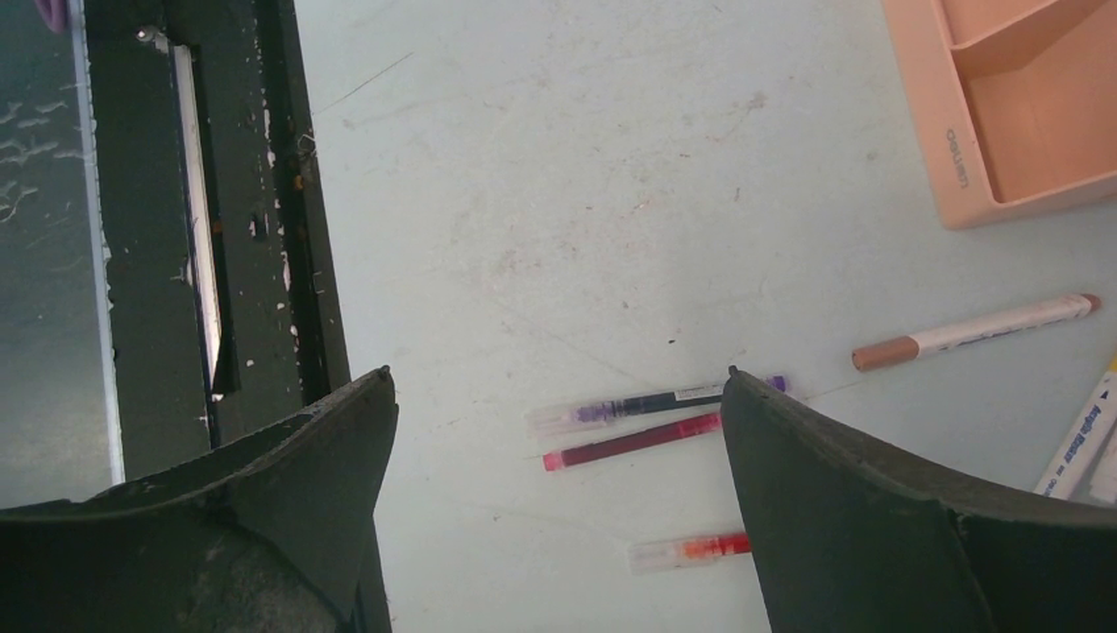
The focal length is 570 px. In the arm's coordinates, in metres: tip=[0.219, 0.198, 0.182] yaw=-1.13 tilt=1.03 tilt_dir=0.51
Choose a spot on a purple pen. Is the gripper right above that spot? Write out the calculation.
Purple pen: pixel (552, 421)
Where the gripper would land: (591, 387)
Error right in the image ≈ -0.021 m
Error up in the image ≈ -0.019 m
Image right, in the arm's axes = (cos(yaw), sin(yaw)) = (cos(-1.13), sin(-1.13)) = (0.427, -0.904)
Image up, in the arm's axes = (-sin(yaw), cos(yaw)) = (0.904, 0.427)
Move = error right × image right + error up × image up = -0.021 × (0.427, -0.904) + (-0.019) × (0.904, 0.427) = (-0.026, 0.011) m
Target = tip + move = (0.219, 0.198) + (-0.026, 0.011) = (0.193, 0.209) m
Distance to move = √((-0.026)² + 0.011²) = 0.028 m
Lined up (within 0.02 m)? 0.028 ≥ 0.02, so no
